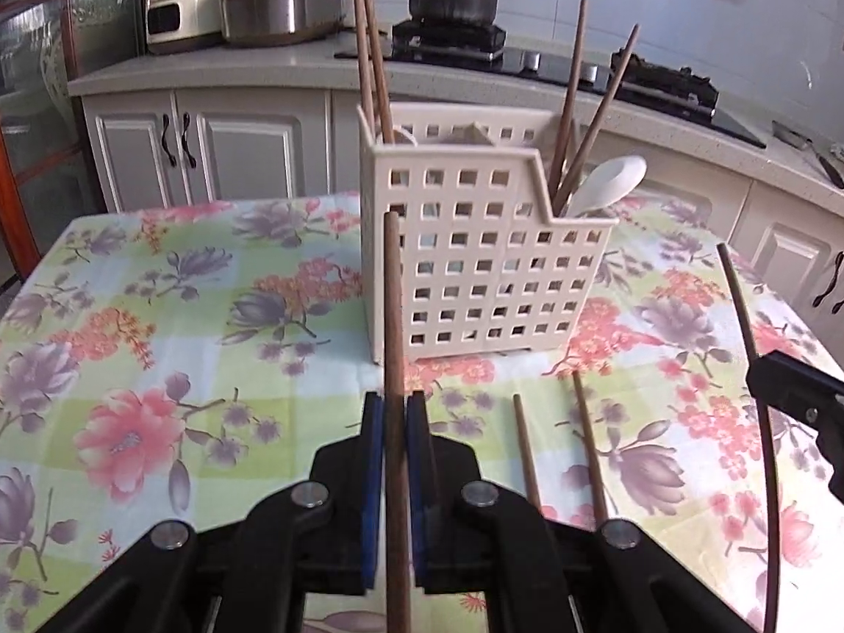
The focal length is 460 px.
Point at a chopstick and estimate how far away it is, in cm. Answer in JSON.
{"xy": [395, 342], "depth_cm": 14.4}
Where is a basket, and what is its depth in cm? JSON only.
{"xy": [492, 253], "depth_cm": 24.7}
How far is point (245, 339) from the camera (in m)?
0.309
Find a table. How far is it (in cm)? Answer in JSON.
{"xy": [51, 371], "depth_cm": 26.6}
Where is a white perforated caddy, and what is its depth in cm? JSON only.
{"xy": [470, 283], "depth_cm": 25.9}
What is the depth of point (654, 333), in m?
0.332
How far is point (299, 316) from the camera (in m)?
0.331
